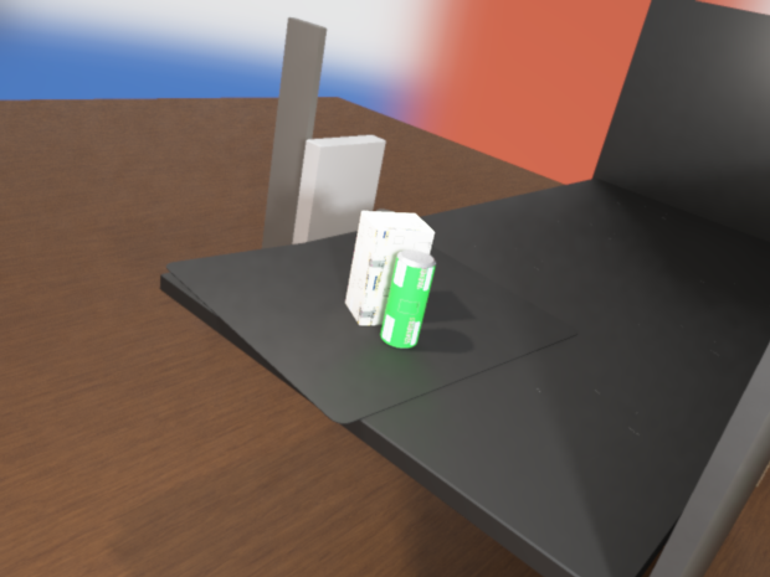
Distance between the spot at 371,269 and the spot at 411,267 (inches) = 3.1
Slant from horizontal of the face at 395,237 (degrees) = 88
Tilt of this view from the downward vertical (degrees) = 64
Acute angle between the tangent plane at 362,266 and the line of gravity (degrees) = 0
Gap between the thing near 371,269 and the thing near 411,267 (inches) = 0.7
